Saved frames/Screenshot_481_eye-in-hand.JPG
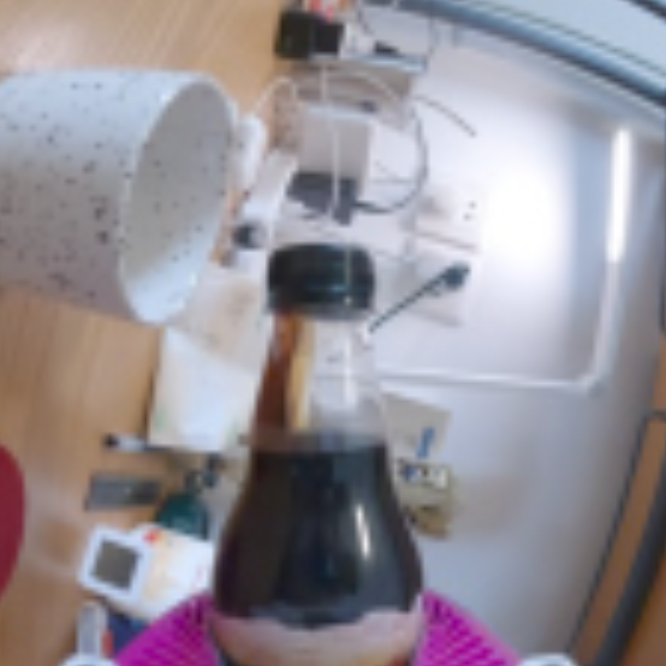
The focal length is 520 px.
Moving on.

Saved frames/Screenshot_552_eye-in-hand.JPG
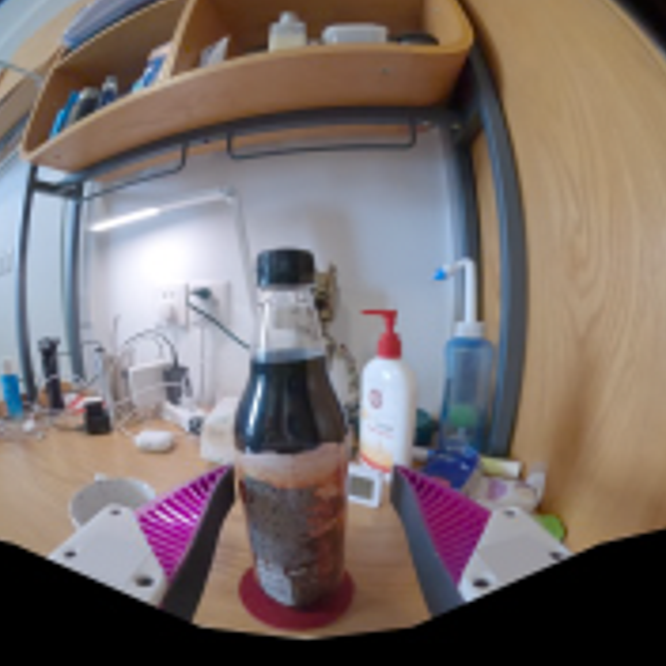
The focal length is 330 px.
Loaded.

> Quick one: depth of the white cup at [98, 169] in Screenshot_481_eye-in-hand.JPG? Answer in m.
Maybe 0.116 m.
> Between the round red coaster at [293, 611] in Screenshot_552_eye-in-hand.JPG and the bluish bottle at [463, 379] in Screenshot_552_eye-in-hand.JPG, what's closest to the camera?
Going with the round red coaster.
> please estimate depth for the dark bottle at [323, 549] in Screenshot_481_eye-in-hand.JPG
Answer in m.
Looks like 0.093 m.
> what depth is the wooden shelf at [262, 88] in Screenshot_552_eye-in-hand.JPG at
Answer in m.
It's roughly 0.370 m from the lens.
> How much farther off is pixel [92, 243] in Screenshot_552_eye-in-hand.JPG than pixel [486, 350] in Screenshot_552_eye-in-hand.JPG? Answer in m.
Close to 0.247 m.
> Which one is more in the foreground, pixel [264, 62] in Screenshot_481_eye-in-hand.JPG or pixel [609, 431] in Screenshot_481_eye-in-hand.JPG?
Pretty sure it's pixel [264, 62] in Screenshot_481_eye-in-hand.JPG.
